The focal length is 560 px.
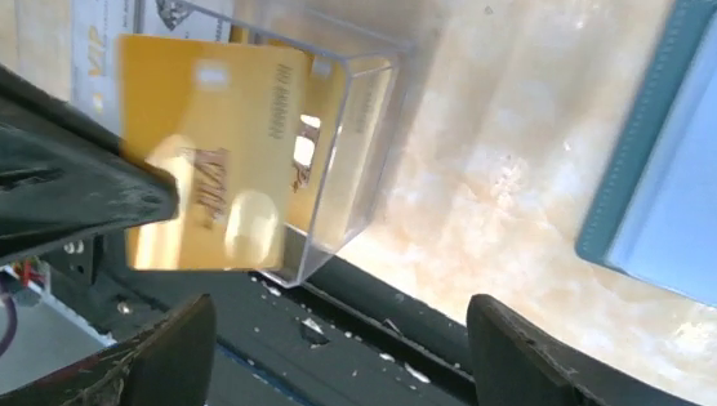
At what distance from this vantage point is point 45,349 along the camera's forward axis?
44.4 centimetres

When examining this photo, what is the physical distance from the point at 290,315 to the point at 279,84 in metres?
0.185

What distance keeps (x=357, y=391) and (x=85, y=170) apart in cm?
19.9

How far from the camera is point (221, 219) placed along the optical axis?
18.9 cm

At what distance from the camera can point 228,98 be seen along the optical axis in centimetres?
16.8

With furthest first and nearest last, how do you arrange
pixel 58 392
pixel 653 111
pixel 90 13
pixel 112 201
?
pixel 90 13 > pixel 653 111 > pixel 112 201 > pixel 58 392

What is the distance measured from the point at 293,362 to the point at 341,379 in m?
0.032

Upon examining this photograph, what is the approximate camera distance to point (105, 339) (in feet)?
1.304

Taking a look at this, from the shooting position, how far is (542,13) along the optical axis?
0.688 ft

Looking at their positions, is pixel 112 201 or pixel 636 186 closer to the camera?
pixel 112 201

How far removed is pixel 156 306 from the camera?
361mm

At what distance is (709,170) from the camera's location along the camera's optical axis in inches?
7.30

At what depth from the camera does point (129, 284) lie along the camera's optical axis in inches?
14.49

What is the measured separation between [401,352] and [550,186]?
0.396 ft

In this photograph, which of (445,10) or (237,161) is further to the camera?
(445,10)

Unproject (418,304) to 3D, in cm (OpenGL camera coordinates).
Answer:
(3.0, -5.1, -27.6)

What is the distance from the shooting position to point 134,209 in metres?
0.178

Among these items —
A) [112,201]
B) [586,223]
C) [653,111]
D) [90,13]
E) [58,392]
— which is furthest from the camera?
[90,13]

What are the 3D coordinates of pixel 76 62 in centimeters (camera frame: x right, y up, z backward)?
(-15.2, 7.6, -30.2)

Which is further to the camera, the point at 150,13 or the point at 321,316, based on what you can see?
the point at 321,316

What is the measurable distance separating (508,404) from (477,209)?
14.1 centimetres

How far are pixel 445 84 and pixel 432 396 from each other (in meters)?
0.158

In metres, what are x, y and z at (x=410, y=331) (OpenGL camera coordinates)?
(0.027, -0.067, -0.285)
